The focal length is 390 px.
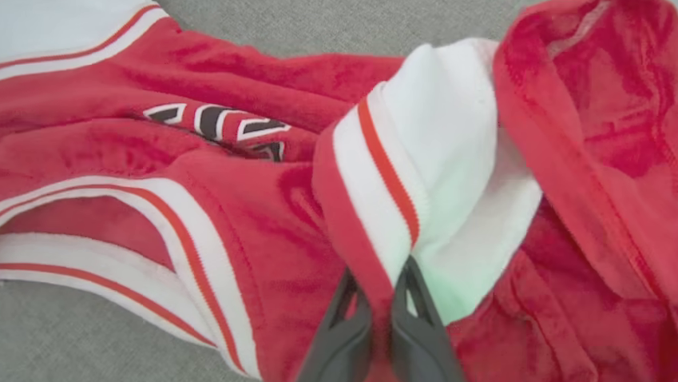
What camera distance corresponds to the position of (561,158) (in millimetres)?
134

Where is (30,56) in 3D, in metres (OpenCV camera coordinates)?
(-0.184, -0.080, 0.255)

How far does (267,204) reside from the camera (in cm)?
15.4

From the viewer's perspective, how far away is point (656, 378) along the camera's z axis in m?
0.144

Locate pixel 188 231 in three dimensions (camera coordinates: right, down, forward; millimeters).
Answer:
(-57, 16, 156)

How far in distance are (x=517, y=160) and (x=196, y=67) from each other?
183 millimetres

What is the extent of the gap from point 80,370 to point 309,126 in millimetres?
162

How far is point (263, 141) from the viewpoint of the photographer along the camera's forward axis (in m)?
0.193

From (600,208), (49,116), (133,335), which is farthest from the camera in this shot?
(49,116)

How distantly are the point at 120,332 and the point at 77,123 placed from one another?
0.106 m

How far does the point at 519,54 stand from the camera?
5.47 inches

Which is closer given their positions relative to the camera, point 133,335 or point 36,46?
point 133,335

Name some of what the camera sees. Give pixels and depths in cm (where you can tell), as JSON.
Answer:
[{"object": "crumpled white sleeve", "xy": [453, 143]}, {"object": "shirt", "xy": [222, 231], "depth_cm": 15.4}]

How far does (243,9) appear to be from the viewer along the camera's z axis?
0.267 m

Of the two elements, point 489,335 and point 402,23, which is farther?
point 402,23

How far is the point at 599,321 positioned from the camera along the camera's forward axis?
6.21 inches

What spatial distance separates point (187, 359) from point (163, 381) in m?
0.015

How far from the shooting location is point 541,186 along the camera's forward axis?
139mm
